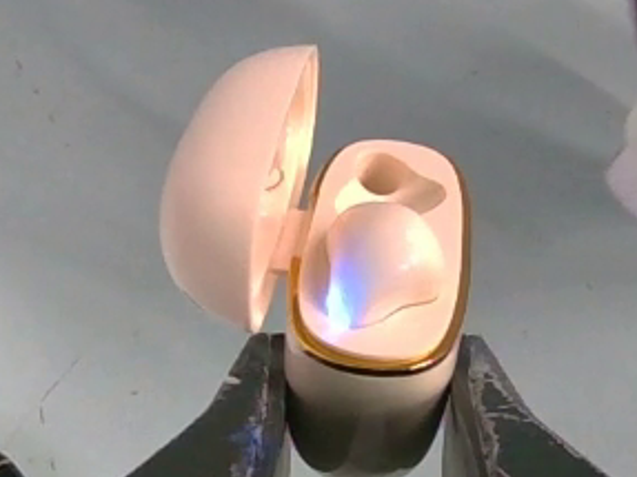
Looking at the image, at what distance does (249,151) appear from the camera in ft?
0.396

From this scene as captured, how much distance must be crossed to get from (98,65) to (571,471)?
0.376 metres

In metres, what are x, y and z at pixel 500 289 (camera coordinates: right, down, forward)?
(0.077, 0.021, 0.396)

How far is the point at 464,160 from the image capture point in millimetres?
418

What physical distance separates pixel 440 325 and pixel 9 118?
13.61 inches

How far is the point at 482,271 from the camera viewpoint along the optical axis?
15.68 inches

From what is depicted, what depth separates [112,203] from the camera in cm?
40.6

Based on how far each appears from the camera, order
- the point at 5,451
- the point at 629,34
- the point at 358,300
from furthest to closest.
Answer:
1. the point at 629,34
2. the point at 5,451
3. the point at 358,300

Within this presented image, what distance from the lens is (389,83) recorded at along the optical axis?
1.419ft

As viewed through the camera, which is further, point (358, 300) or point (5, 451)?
point (5, 451)

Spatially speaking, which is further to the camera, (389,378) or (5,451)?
(5,451)

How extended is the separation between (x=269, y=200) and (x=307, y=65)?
0.024 meters

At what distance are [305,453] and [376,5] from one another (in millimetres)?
353

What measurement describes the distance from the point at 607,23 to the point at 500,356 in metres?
0.177

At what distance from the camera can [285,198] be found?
12.8 centimetres

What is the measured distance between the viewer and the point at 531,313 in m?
0.392

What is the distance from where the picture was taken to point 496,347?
38.6cm

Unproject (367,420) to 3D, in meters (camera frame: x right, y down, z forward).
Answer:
(0.006, 0.022, 0.117)

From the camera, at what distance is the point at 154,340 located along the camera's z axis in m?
0.384

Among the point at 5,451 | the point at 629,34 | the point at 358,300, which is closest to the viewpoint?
the point at 358,300

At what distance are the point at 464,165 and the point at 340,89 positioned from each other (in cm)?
6.6

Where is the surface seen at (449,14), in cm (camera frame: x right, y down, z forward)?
(6.3, -10.6, 44.8)
